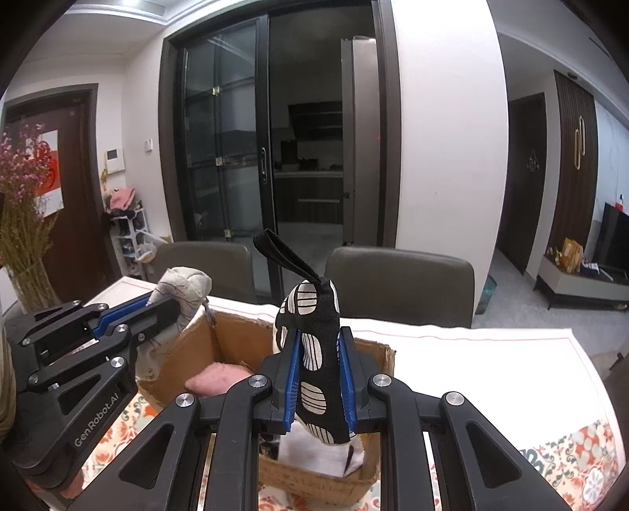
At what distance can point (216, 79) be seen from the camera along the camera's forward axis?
3.578 ft

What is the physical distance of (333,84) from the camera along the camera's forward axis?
2.488 m

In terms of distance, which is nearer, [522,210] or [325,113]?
[522,210]

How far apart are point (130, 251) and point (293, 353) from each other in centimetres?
204.8

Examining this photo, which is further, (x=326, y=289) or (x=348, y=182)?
(x=348, y=182)

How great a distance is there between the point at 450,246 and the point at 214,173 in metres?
1.505

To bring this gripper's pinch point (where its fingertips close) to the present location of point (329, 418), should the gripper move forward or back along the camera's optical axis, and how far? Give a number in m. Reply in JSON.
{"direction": "back", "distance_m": 0.029}

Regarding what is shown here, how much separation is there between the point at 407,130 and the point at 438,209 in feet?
1.389

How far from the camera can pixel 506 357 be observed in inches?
13.77

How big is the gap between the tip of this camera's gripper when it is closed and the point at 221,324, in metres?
0.204

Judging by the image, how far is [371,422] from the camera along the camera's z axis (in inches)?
2.46

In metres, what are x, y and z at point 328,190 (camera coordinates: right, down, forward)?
(0.131, -1.069, 3.085)

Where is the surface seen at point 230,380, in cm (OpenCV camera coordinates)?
(-10.6, 13.2, 25.8)

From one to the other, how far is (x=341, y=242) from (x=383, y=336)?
2.391 meters

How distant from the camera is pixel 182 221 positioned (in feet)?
5.256

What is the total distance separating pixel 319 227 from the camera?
10.815 ft

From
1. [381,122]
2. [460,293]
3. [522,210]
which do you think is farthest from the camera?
[522,210]

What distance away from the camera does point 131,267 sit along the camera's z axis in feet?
5.156

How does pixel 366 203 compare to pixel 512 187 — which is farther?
pixel 512 187

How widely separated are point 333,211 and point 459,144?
2.322 meters

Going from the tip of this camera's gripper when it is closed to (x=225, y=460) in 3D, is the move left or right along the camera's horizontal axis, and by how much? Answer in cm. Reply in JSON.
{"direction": "left", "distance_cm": 2.4}

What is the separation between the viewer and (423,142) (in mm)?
963

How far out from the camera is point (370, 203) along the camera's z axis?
138.0 centimetres

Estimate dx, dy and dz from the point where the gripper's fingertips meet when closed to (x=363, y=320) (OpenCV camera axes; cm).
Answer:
(9.4, 6.7, 36.9)

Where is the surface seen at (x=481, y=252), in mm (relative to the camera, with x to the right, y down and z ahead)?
(903, -100, 1122)

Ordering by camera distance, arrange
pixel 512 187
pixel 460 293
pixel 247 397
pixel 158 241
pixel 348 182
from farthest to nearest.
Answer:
pixel 512 187 → pixel 158 241 → pixel 348 182 → pixel 460 293 → pixel 247 397

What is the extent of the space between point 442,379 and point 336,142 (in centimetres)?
326.7
